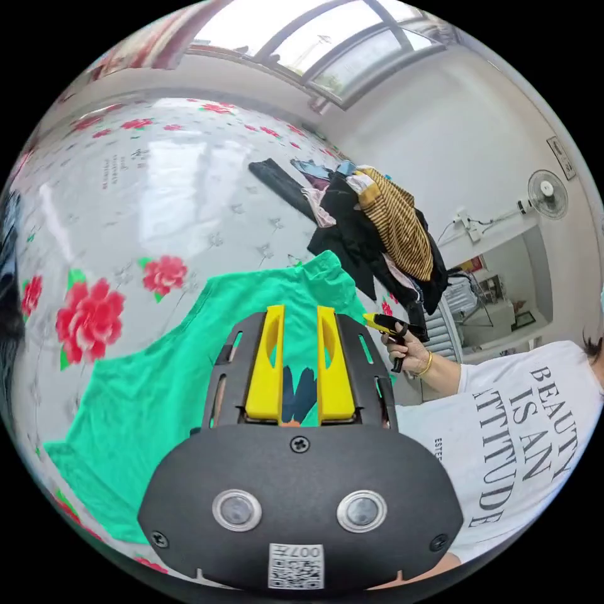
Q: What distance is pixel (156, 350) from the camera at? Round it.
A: Around 20 centimeters
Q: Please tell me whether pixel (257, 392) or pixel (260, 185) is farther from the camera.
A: Pixel (260, 185)
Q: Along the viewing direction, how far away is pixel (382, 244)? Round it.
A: Around 67 centimeters
